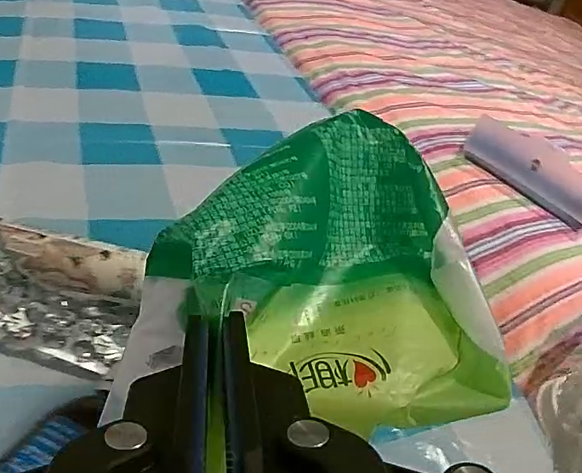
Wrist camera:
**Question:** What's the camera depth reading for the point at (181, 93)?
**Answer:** Roughly 446 millimeters.

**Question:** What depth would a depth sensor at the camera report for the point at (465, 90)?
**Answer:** 669 millimeters.

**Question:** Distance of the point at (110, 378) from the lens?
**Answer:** 225 millimeters, roughly.

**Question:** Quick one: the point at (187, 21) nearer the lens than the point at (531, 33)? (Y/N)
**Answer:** Y

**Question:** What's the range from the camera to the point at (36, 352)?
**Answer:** It's about 221 millimeters away.

